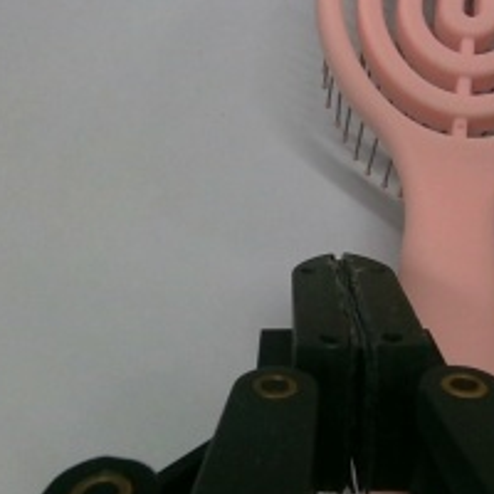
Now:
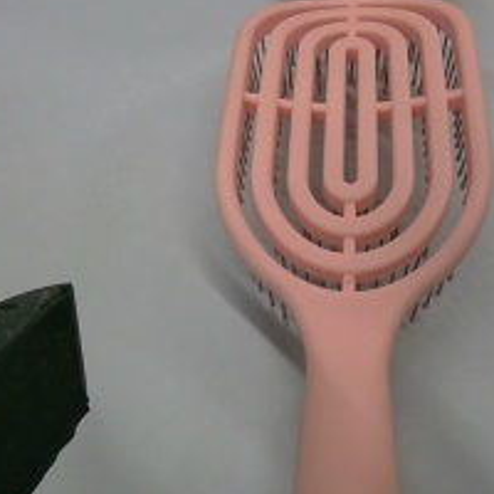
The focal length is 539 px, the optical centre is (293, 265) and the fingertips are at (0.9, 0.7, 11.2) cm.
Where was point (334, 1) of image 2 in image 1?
out of view
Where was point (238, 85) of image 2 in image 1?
out of view
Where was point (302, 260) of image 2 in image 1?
[410, 96]
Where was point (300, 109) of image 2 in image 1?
out of view
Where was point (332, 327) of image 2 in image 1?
[438, 170]
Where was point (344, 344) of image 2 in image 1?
[454, 189]
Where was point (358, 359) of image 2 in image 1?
[472, 203]
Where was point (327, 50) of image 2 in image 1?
out of view
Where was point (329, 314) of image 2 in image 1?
[436, 157]
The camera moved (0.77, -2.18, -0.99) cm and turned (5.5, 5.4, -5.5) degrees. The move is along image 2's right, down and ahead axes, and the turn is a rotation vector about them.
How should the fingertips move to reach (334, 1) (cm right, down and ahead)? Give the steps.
Same point in image 1: out of view, so can't triangulate
Depth by eye ≈ 17.4 cm
Right of the camera = (x - centre x) * depth / focal length = (334 - 293) * 17.4 / 539 = 1.3 cm
Down from the camera = (y - centre y) * depth / focal length = (1 - 265) * 17.4 / 539 = -8.5 cm
Offset = (right, down, depth) - fingertips = (1.3, -8.5, 17.4) - (0.9, 0.7, 11.2) = (0.4, -9.2, 6.2) cm
Between the fingers? no
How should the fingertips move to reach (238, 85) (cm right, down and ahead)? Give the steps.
Same point in image 1: out of view, so can't triangulate
Depth by eye ≈ 15.7 cm
Right of the camera = (x - centre x) * depth / focal length = (238 - 293) * 15.7 / 539 = -1.6 cm
Down from the camera = (y - centre y) * depth / focal length = (85 - 265) * 15.7 / 539 = -5.2 cm
Offset = (right, down, depth) - fingertips = (-1.6, -5.2, 15.7) - (0.9, 0.7, 11.2) = (-2.5, -5.9, 4.5) cm
Between the fingers? no
